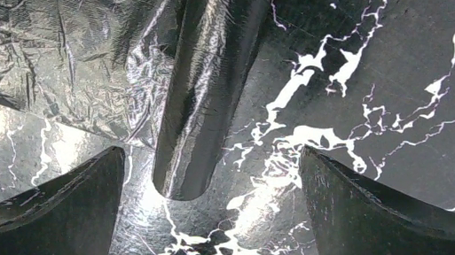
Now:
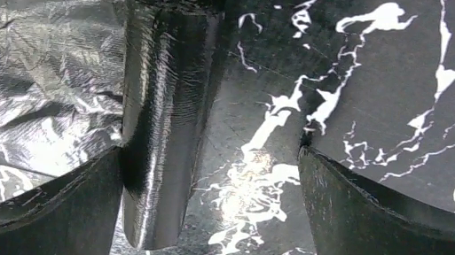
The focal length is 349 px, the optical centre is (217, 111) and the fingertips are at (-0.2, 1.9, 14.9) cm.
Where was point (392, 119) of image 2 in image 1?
[410, 83]
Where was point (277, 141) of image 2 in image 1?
[300, 101]
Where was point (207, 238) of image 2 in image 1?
[226, 202]
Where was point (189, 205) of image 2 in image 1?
[213, 166]
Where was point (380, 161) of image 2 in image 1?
[397, 128]
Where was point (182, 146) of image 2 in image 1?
[219, 100]
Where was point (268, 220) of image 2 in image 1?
[285, 185]
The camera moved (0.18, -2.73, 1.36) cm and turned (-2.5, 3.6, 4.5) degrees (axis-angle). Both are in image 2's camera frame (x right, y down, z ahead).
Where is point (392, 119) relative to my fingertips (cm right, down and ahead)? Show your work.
Same point in image 1: (410, 83)
Lens distortion: small
With the camera's turn undone = (410, 83) rotated by (2.5, -3.6, -4.5) degrees = (380, 55)
Parallax in y = 55 - 119 = -64 px
Pixels from centre = 55 - 111 = -56 px
Depth = (focal length * move down - pixels from centre * move ahead) / parallax = (349 * (-2.73) - (-56) * 1.36) / (-64) = (-952.77 - (-76.16)) / (-64) = -876.61 / (-64) = 13.7 cm
Right of the camera = (x - centre x) * depth / focal length = (392 - 217) * 13.7 / 349 = 6.9 cm
Down from the camera = (y - centre y) * depth / focal length = (119 - 111) * 13.7 / 349 = 0.3 cm
From the fingertips = (right, down, depth) - fingertips = (6.9, 0.3, 13.7) - (-0.2, 1.9, 14.9) = (7.1, -1.6, -1.2) cm
Is that point where the fingertips would close? no
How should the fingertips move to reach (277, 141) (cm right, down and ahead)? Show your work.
Same point in image 1: (300, 101)
Lens distortion: small
With the camera's turn undone = (300, 101) rotated by (2.5, -3.6, -4.5) degrees = (276, 80)
Parallax in y = 80 - 141 = -61 px
Pixels from centre = 80 - 111 = -31 px
Depth = (focal length * move down - pixels from centre * move ahead) / parallax = (349 * (-2.73) - (-31) * 1.36) / (-61) = (-952.77 - (-42.16)) / (-61) = -910.61 / (-61) = 14.9 cm
Right of the camera = (x - centre x) * depth / focal length = (277 - 217) * 14.9 / 349 = 2.6 cm
Down from the camera = (y - centre y) * depth / focal length = (141 - 111) * 14.9 / 349 = 1.3 cm
From the fingertips = (right, down, depth) - fingertips = (2.6, 1.3, 14.9) - (-0.2, 1.9, 14.9) = (2.8, -0.6, 0.0) cm
Is that point where the fingertips would close? maybe
